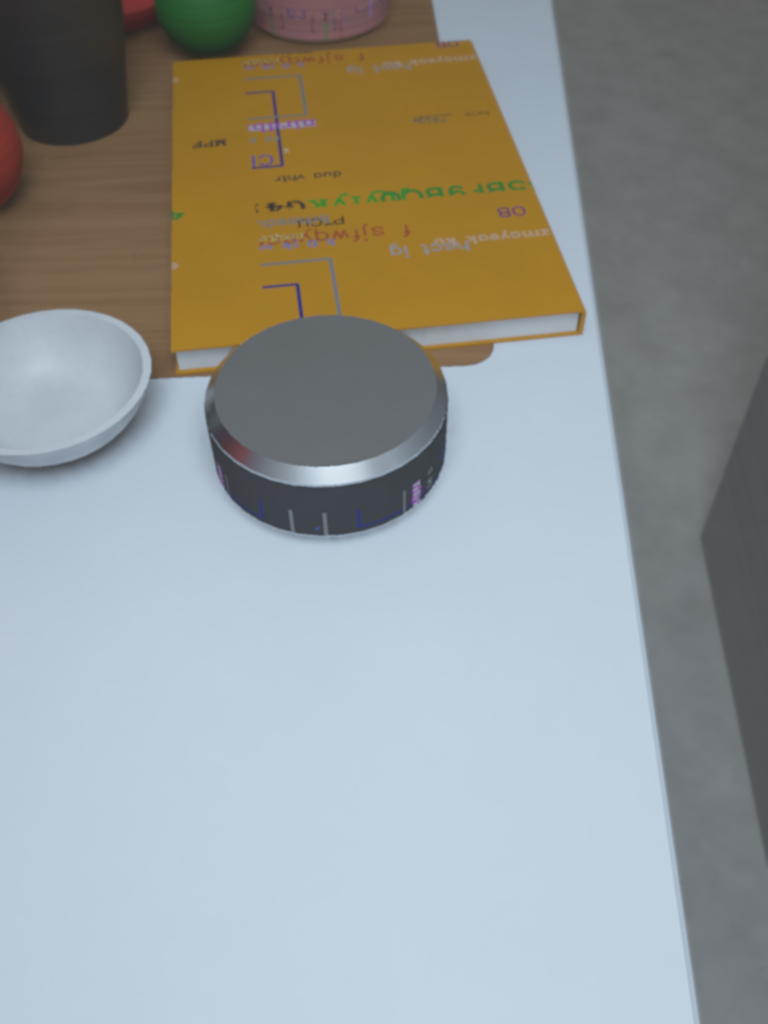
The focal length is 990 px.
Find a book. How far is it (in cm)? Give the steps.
Pixel: (355, 202)
Endpoints: (172, 218), (531, 183)
Apparent span = √((531 − 172)² + (218 − 183)²) = 361 px
Real span ≈ 16.7 cm
Distance from the camera = focal length × real span ÷ apparent span = 990 × 16.7 ÷ 361 = 45.8 cm
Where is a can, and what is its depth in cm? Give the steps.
Pixel: (327, 425)
Endpoints: (207, 426), (446, 426)
Apparent span = 446 − 207 = 239 px
Real span ≈ 8.1 cm
Distance from the camera = focal length × real span ÷ apparent span = 990 × 8.1 ÷ 239 = 33.6 cm
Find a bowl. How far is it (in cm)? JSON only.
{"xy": [67, 384], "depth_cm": 38.8}
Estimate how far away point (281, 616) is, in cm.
32.1
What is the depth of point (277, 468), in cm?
31.8
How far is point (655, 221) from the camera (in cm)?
160.3
